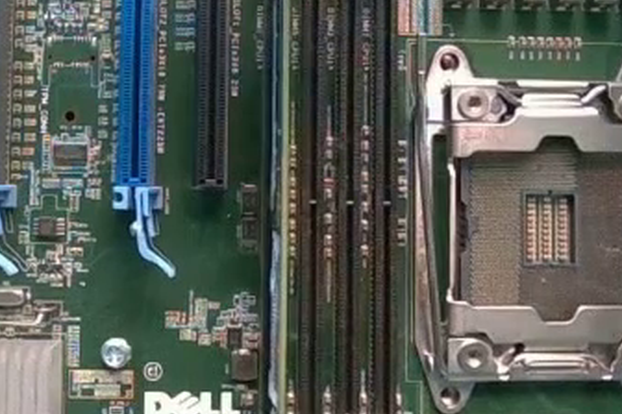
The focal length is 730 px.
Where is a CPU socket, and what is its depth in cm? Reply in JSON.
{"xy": [550, 243], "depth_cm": 20.6}
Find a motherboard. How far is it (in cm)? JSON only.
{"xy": [284, 117], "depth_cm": 20.1}
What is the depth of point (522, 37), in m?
0.211
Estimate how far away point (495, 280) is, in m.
0.204
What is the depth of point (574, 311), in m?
0.205
